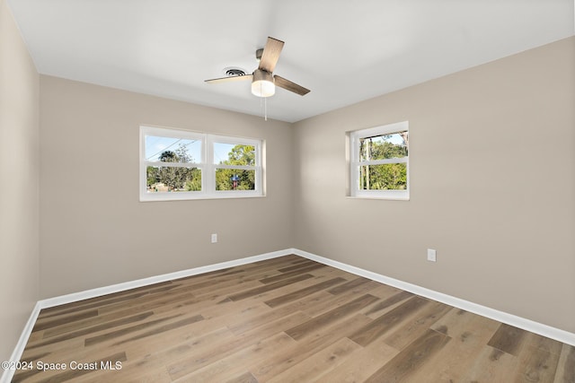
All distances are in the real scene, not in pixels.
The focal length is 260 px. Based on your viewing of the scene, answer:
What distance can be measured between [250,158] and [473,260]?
10.6 ft

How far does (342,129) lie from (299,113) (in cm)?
75

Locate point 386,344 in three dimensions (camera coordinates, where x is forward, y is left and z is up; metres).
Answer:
(1.97, -0.76, -1.17)

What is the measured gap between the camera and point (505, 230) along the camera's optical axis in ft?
7.50

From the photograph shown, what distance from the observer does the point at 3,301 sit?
1.53 m

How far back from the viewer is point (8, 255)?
1.63 m

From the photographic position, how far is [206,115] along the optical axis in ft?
11.9

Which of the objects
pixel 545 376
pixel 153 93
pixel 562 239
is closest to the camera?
pixel 545 376

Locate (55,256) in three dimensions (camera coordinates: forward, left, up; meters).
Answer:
(2.63, 2.36, -0.66)

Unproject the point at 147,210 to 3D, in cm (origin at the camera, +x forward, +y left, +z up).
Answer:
(319, 172, -23)

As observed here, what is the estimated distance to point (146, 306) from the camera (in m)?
2.61

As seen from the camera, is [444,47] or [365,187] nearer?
[444,47]

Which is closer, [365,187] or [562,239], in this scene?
[562,239]

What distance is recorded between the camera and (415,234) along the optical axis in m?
2.91

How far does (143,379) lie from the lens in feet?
5.30

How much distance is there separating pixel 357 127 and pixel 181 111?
2367 mm

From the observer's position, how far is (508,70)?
2.25 meters

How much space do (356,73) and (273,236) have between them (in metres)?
2.78

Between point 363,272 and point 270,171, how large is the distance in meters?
2.11

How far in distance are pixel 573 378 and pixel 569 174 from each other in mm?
1405

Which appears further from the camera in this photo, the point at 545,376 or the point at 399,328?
the point at 399,328

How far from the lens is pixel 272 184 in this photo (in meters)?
4.35

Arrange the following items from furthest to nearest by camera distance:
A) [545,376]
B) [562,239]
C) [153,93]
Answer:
[153,93], [562,239], [545,376]
